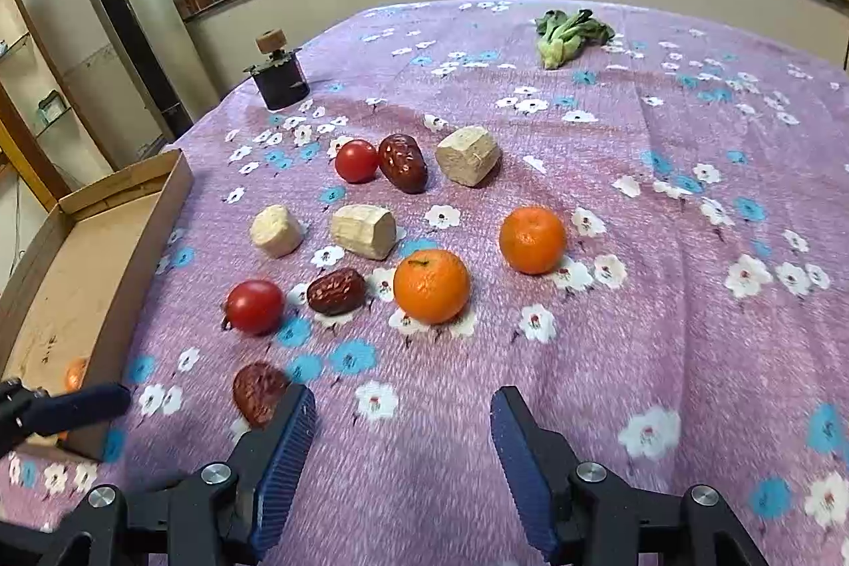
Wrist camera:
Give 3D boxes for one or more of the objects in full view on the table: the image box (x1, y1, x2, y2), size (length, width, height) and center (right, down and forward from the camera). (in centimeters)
red cherry tomato: [224, 280, 285, 335]; [3.4, 2.2, 2.5]; [-9.1, 1.6, 21.1] cm
brown dried date: [306, 268, 366, 316]; [3.0, 1.7, 1.6]; [-4.5, 0.7, 21.2] cm

